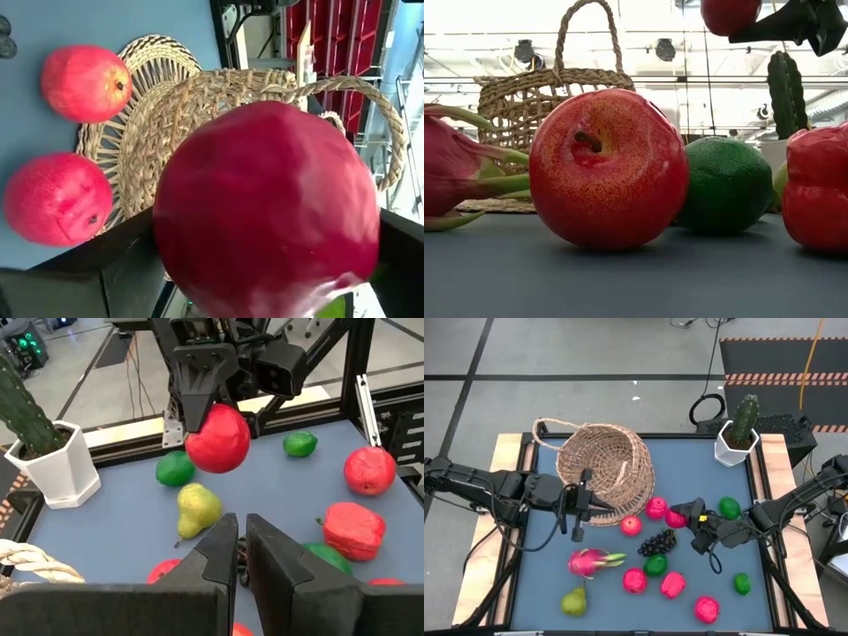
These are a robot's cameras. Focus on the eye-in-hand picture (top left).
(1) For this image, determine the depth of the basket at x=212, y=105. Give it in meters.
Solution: 0.31 m.
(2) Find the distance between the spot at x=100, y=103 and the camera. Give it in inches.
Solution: 10 in.
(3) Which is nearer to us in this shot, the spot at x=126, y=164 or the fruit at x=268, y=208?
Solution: The fruit at x=268, y=208.
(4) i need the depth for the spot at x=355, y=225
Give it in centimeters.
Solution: 6 cm.
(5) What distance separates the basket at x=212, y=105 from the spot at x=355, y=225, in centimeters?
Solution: 26 cm.
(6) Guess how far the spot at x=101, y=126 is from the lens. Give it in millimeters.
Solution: 337 mm.
